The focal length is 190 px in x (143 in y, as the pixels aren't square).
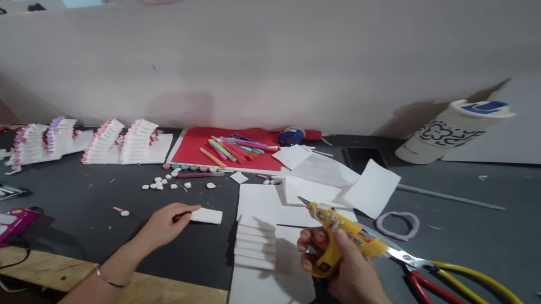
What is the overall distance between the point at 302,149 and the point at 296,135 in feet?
0.17

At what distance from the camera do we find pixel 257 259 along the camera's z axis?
314 mm

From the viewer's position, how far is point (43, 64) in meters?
0.44

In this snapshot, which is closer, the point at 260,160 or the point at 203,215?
the point at 203,215

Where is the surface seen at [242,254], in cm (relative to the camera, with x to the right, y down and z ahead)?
(-4.3, 23.2, 31.6)

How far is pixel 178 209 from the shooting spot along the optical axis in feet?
1.09

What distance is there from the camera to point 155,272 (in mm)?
263

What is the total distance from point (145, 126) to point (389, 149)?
696mm

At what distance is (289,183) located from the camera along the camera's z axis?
46.3 cm

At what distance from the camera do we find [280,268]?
12.78 inches

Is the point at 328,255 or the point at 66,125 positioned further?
the point at 66,125

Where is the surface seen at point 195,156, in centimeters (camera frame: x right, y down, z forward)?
(-20.5, 1.1, 52.2)

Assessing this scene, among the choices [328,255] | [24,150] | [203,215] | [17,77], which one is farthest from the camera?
[17,77]

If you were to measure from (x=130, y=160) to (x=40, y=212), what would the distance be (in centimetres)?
27.5

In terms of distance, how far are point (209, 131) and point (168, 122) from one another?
0.15m

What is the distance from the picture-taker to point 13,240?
0.707ft

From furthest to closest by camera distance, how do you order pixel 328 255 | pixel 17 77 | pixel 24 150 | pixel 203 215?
pixel 17 77, pixel 24 150, pixel 203 215, pixel 328 255

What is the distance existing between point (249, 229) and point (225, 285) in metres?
0.12

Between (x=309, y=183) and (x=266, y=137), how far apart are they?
9.72 inches

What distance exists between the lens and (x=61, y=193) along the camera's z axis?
0.34 m

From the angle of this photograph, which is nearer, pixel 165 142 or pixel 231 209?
pixel 231 209

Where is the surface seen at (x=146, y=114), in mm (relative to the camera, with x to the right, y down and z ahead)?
(-405, -179, 586)

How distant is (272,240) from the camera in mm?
347
